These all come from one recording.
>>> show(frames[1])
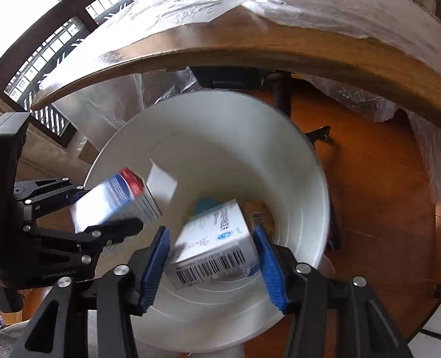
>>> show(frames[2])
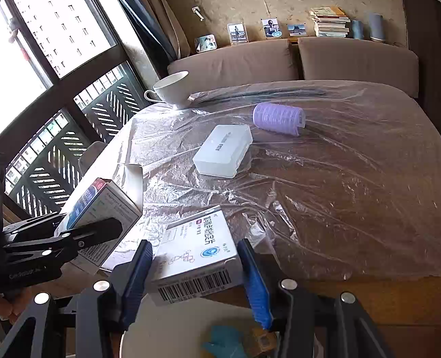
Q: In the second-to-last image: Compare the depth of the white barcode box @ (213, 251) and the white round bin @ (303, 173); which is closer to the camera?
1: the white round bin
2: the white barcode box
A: 2
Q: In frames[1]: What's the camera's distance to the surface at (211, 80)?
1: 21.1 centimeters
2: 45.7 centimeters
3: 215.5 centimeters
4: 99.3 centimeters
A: 1
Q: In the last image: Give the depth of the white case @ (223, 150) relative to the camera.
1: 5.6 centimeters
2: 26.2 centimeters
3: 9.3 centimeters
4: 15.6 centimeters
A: 2
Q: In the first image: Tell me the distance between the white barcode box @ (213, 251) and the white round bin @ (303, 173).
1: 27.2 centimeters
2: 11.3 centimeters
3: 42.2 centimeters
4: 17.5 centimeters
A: 2
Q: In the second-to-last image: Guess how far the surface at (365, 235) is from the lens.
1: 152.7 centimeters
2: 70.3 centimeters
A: 2
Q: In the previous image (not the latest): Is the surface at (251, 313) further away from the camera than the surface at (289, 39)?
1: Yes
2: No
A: 1
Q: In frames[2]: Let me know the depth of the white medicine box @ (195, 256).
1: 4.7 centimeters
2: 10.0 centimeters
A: 2
